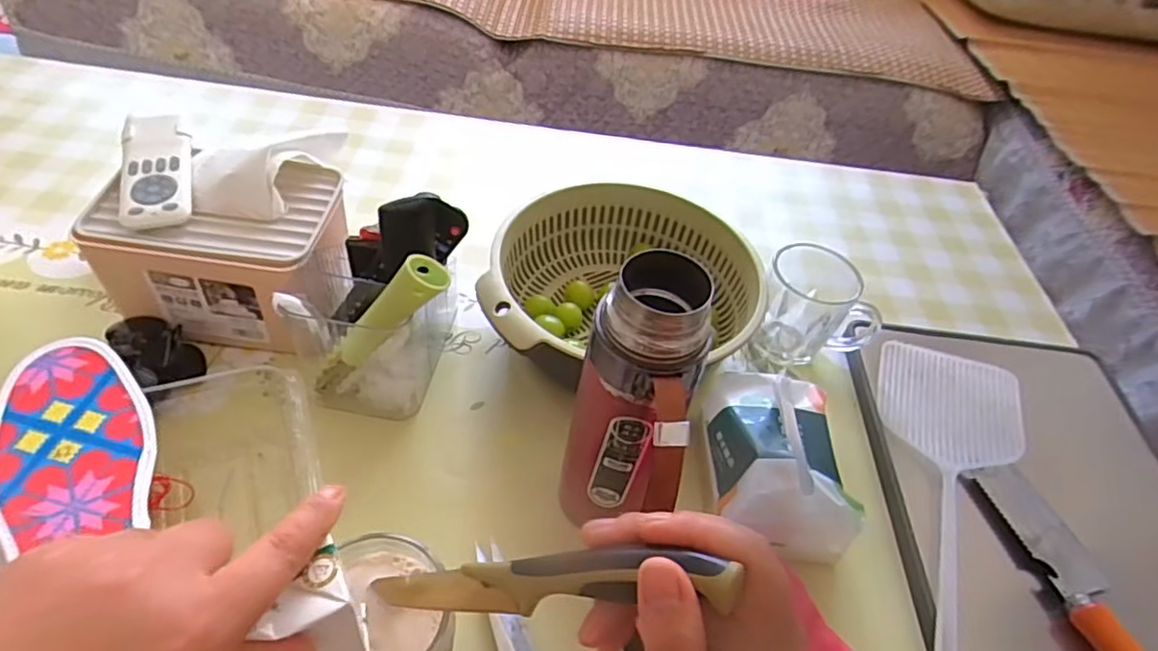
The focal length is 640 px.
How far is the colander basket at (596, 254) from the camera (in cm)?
55.4
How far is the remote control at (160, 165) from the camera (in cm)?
48.7
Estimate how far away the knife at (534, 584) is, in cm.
27.7
